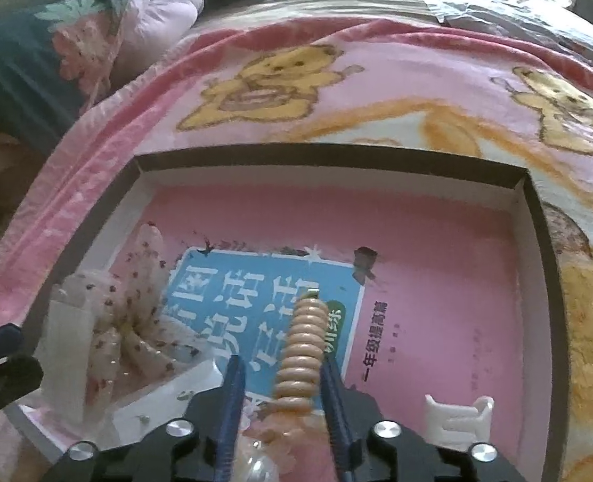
What is the true 3D distance from pixel [101, 459] to pixel [353, 407]? Use cm. Number only. Answer: 6.8
From the camera's viewpoint, is pixel [352, 479] closer in than the tan ribbed hair clip? Answer: yes
Identify whichever of the shallow dark-rimmed box located at [328, 159] and pixel [128, 194] lies farther from the camera. Answer: pixel [128, 194]
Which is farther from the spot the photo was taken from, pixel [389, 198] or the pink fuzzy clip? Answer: no pink fuzzy clip in view
how much further is pixel [256, 336] than pixel [153, 393] from the cam
Use cm. Number only. Answer: 3.0
